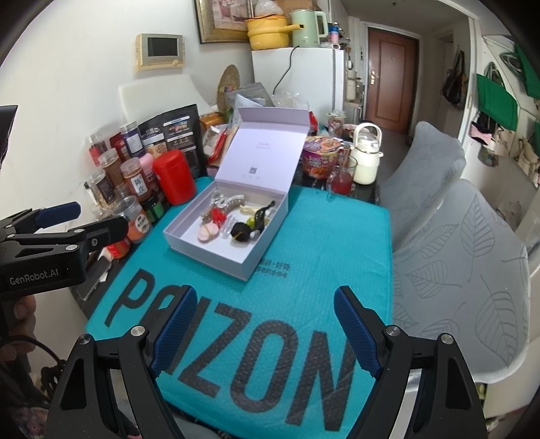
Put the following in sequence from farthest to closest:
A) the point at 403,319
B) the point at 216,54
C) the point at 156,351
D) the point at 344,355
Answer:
the point at 216,54 → the point at 403,319 → the point at 344,355 → the point at 156,351

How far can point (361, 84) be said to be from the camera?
2.44 m

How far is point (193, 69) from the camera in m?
0.67

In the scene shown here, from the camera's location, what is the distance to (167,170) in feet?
1.71

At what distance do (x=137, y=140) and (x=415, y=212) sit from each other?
940 millimetres

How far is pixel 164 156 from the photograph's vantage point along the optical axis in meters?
0.54

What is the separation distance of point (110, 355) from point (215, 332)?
30.8 centimetres

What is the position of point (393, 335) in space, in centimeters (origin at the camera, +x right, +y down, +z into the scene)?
(5.8, 4.7, 7.2)

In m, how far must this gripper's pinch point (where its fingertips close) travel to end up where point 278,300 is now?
0.26

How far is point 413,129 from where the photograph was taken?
2.64 metres

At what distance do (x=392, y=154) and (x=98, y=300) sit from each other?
309.4cm

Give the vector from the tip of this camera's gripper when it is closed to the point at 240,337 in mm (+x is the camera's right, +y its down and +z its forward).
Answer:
(-44, 151, 199)

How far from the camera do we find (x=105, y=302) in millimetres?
377

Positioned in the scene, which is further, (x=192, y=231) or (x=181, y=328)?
(x=192, y=231)

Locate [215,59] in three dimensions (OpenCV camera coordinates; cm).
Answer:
(-24.5, -84.3, 74.7)

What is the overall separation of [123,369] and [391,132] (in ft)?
13.58

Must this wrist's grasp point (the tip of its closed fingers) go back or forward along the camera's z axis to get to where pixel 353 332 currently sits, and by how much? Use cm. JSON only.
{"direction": "back", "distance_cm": 3.8}

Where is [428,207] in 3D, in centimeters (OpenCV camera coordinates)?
(54.7, -7.8, 54.0)

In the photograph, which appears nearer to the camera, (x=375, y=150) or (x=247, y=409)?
(x=247, y=409)

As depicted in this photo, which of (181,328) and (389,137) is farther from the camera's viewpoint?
(389,137)

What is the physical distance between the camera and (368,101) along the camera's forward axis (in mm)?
2921

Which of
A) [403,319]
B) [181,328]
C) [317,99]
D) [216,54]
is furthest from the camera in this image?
[317,99]

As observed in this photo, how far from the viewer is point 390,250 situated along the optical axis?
0.41 metres

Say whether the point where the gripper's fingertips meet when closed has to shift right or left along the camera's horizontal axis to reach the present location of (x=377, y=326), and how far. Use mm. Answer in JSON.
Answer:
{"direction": "right", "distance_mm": 52}

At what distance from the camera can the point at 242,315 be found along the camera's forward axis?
35.6 centimetres

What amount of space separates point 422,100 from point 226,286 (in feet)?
12.84

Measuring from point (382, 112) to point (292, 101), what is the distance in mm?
3401
